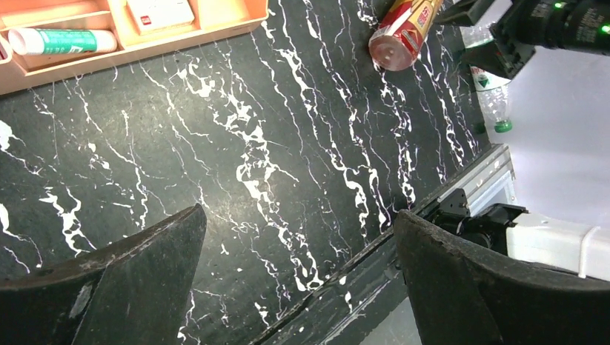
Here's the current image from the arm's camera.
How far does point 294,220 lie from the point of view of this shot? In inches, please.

17.6

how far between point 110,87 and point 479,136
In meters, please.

0.667

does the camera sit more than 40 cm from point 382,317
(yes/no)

Yes

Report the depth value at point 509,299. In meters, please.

0.065

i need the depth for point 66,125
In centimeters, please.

30.8

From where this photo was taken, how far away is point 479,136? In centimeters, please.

67.6

